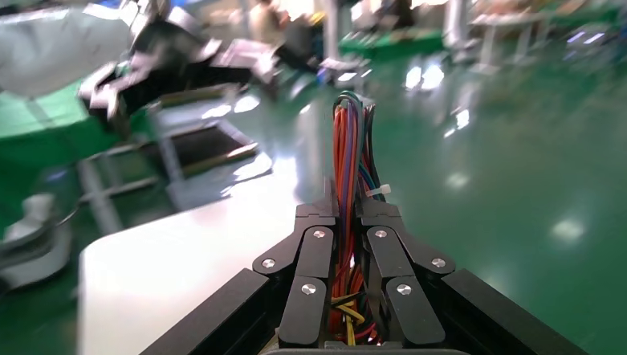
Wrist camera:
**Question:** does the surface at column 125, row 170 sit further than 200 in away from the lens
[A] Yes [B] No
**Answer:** B

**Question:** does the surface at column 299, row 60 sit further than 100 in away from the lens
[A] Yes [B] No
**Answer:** A

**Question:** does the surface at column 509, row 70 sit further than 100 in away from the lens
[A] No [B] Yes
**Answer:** B

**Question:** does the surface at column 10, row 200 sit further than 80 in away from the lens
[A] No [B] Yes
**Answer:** A

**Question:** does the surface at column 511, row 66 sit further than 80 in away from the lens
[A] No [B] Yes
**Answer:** B

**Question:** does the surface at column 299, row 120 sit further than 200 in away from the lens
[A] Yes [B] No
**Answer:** B

